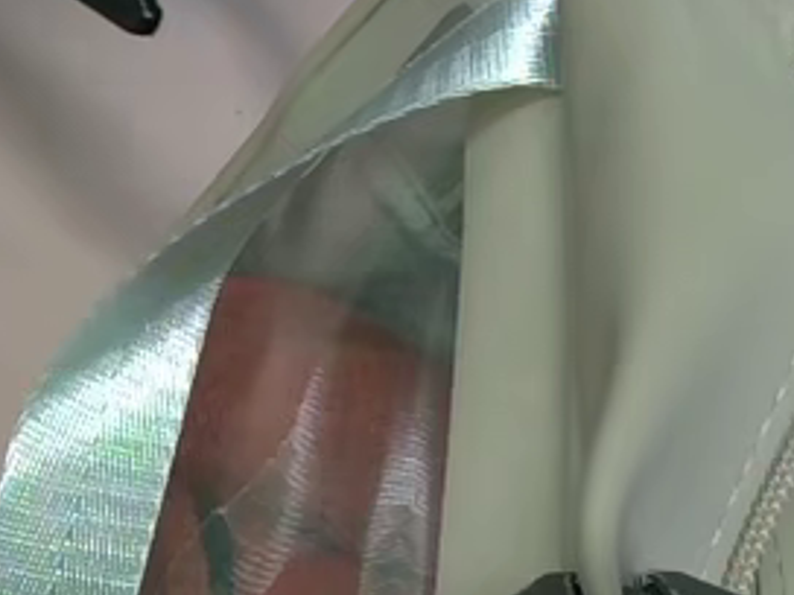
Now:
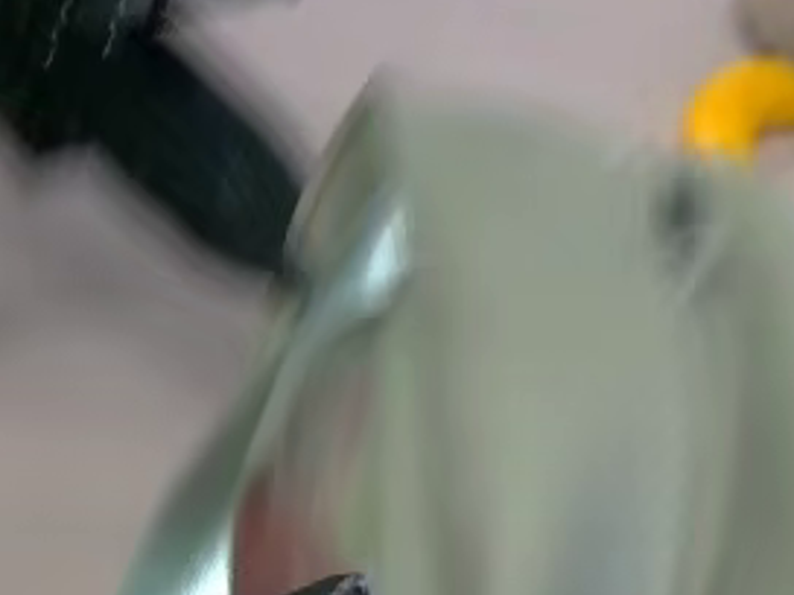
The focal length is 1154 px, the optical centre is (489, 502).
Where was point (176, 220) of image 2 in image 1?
moved
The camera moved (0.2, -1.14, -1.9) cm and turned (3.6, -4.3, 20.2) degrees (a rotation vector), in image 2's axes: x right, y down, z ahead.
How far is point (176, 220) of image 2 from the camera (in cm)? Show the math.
Match in image 1: it moved, so can't triangulate
Depth: about 22.6 cm
